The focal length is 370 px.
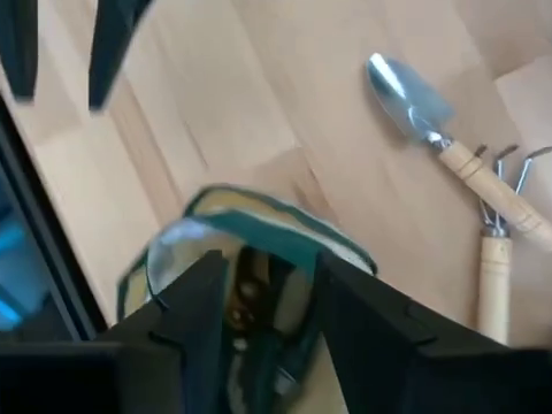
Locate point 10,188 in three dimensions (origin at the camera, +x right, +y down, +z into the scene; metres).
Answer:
(-0.206, -0.015, 0.269)

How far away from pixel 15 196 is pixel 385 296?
11.61 inches

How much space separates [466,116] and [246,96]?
0.514 feet

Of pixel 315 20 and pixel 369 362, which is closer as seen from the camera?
pixel 369 362

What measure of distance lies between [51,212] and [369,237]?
0.795 ft

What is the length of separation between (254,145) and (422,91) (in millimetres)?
124

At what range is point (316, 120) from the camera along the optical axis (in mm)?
275

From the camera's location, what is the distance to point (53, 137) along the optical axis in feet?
0.89

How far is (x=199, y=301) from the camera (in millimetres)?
72

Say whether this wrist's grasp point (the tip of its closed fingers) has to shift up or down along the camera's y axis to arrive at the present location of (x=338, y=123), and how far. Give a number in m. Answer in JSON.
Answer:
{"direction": "up", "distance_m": 0.078}

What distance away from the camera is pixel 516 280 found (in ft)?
0.92

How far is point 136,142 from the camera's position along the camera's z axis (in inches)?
10.74

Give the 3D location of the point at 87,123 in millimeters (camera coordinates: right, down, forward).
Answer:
(-144, -64, 272)

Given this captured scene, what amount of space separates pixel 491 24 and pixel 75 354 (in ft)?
1.08

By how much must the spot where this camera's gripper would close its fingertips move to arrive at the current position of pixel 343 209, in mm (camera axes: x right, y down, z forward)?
(48, -16, 167)

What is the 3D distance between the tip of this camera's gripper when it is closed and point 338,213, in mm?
173

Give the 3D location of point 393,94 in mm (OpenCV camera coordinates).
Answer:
(81, -78, 269)

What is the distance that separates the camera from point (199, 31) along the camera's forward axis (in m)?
0.27

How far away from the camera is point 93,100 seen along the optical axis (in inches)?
5.62

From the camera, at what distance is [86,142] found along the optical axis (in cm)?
27.2

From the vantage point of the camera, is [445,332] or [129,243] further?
[129,243]

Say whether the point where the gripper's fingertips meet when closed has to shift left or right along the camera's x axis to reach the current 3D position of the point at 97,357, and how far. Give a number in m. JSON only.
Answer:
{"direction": "left", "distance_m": 0.016}

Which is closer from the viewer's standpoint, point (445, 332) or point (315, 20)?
point (445, 332)

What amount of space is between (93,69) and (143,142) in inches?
5.42

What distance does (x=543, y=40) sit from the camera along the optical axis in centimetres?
27.7
